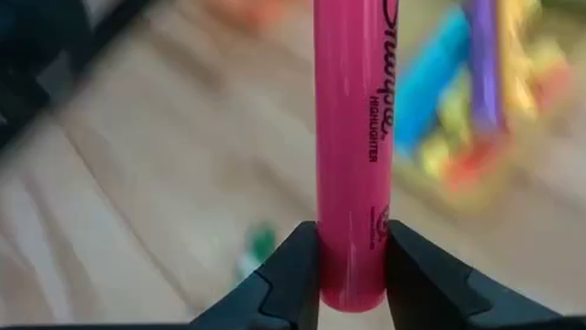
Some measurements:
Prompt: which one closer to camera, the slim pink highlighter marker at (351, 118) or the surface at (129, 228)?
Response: The slim pink highlighter marker at (351, 118).

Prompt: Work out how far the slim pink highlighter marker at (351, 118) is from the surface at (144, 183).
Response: 12.4 inches.

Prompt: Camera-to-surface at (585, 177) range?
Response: 8.6 inches.

